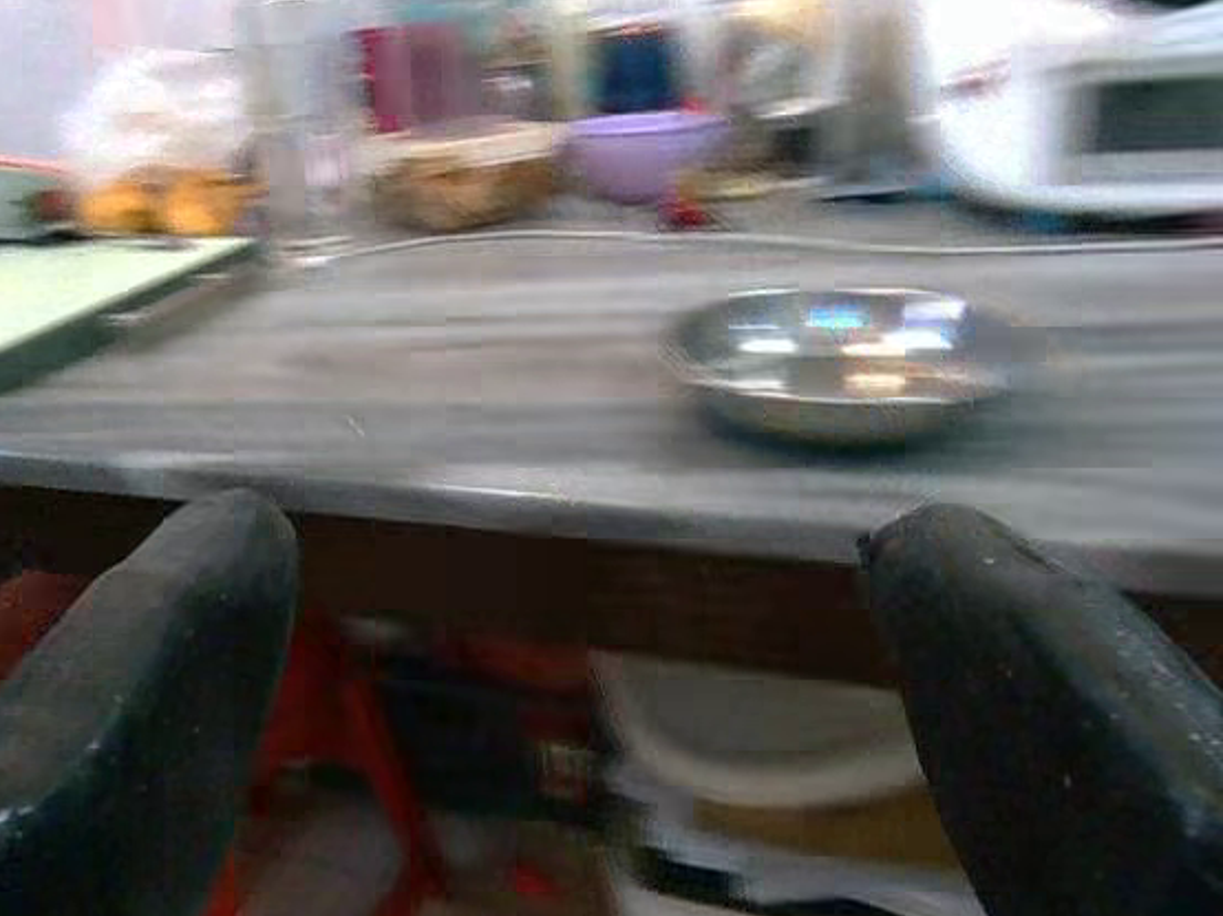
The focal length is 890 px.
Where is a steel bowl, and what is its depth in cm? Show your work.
Position in the image: (846, 358)
Endpoints: (667, 368), (1007, 368)
Size in pixels = 1007 - 667 = 340 px
True size ≈ 12.0 cm
Distance from the camera = focal length · true size / size in pixels = 890 · 12.0 / 340 = 31.4 cm
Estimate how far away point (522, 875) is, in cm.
97.7
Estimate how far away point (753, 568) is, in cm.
27.4
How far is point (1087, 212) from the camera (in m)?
0.51
